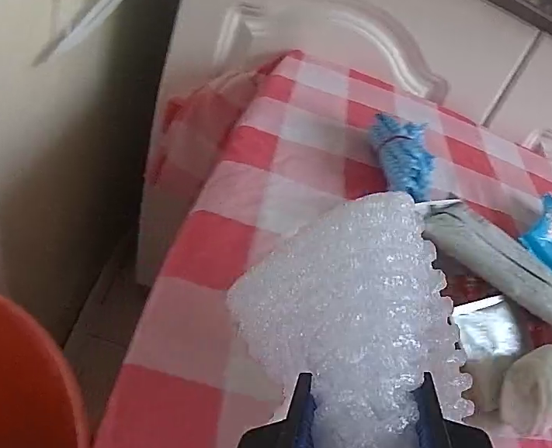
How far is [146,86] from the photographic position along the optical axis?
0.802 m

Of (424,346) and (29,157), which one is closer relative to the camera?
(424,346)

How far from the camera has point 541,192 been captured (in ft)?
1.525

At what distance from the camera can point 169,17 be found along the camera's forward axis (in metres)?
0.743

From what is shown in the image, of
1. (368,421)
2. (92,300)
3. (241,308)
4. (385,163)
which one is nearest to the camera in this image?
(368,421)

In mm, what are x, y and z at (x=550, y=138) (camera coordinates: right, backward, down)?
(348, -539, -120)

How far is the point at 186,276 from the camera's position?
0.256 m

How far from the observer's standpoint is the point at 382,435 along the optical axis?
9.7cm

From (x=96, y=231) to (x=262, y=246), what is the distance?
602mm

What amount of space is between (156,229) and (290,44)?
35.7cm

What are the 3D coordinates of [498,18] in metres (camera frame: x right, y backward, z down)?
(0.239, -0.465, -0.242)

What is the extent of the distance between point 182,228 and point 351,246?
18.3 centimetres

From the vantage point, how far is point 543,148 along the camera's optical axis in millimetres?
549

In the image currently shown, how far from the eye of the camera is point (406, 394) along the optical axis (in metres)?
0.099

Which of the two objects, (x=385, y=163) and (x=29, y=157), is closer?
(x=385, y=163)

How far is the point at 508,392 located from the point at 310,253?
0.540 feet

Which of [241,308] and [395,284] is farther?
[241,308]

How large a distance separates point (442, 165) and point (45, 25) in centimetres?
42.2

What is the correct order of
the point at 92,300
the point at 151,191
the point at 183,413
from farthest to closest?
the point at 92,300, the point at 151,191, the point at 183,413

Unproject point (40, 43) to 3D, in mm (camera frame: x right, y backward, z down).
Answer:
(-248, -424, -185)

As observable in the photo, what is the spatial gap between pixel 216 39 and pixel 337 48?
0.473 feet

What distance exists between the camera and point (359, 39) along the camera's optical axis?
51.8cm

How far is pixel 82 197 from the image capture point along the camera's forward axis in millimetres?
700
